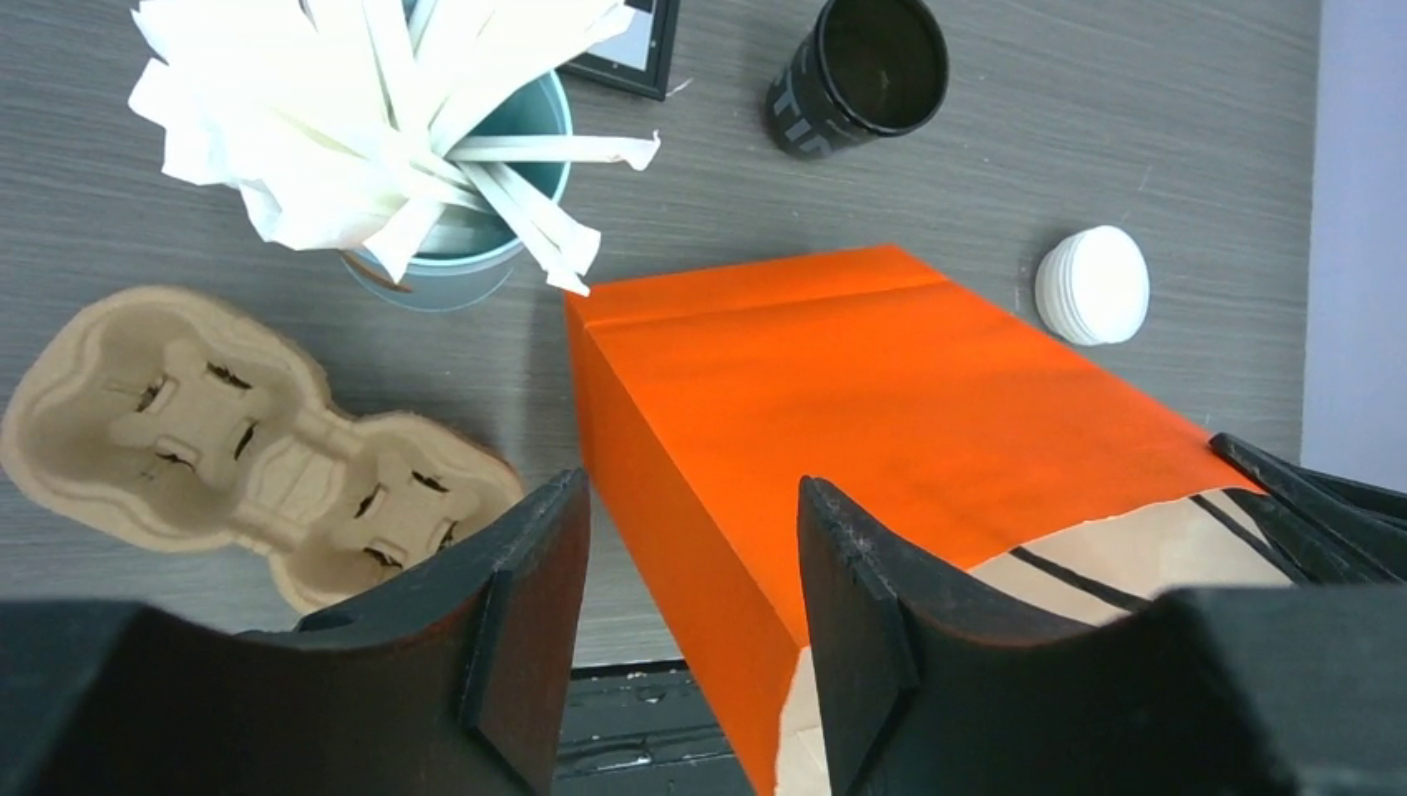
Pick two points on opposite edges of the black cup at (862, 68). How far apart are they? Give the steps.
Actual size: about 11.1 cm
Endpoints: (767, 95), (945, 46)
Size in pixels = sqrt((945 - 767)^2 + (95 - 46)^2) = 185 px
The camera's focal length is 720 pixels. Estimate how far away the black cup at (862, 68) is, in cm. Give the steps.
Depth = focal length * actual size / size in pixels = 720 * 11.1 / 185 = 43.2 cm
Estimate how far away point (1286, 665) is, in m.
0.032
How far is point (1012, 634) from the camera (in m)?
0.067
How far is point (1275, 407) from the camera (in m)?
0.696
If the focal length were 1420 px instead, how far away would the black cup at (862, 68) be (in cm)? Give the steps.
Depth = focal length * actual size / size in pixels = 1420 * 11.1 / 185 = 85.2 cm
